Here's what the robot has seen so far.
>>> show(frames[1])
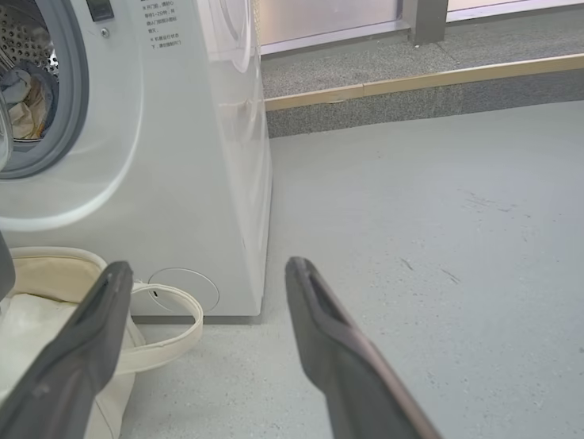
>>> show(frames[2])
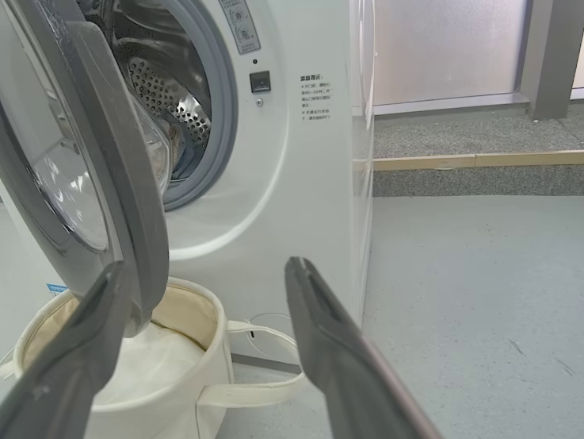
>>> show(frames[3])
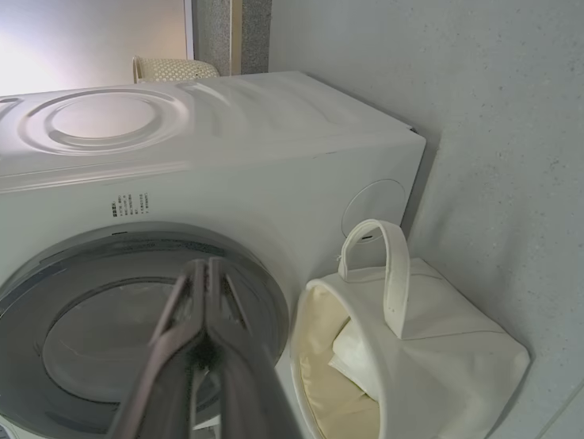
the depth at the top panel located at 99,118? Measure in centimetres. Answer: 57.2cm.
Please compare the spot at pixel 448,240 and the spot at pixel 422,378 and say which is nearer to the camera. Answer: The spot at pixel 422,378.
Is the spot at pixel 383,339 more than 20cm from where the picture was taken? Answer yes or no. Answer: Yes.
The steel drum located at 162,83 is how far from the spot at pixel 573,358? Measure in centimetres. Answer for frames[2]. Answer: 88.4cm.
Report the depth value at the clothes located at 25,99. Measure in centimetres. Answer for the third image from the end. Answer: 53.4cm.
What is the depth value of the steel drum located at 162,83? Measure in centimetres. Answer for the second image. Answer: 80.2cm.
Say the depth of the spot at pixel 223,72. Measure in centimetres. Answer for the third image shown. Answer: 111.9cm.
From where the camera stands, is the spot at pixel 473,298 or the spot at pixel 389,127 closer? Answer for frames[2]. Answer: The spot at pixel 473,298.
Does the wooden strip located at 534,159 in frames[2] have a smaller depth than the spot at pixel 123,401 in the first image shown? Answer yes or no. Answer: No.
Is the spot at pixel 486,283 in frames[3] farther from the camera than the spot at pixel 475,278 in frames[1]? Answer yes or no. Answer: No.
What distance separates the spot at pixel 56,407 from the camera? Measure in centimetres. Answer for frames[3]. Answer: 58.3cm.
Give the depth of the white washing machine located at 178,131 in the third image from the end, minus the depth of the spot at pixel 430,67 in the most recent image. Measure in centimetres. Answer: -22.7cm.
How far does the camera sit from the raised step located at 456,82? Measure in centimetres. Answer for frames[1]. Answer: 108.4cm.
